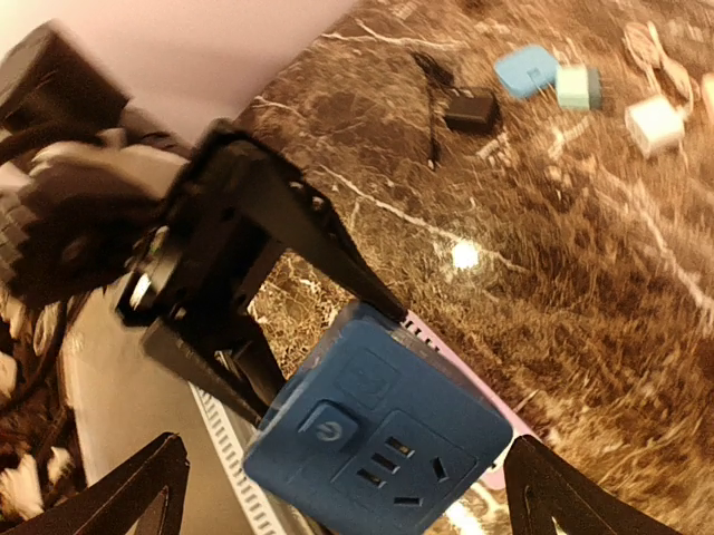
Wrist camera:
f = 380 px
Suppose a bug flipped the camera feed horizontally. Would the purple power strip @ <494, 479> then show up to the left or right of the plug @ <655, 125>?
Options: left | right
right
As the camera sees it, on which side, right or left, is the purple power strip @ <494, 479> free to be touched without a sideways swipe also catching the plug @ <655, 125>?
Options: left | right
left
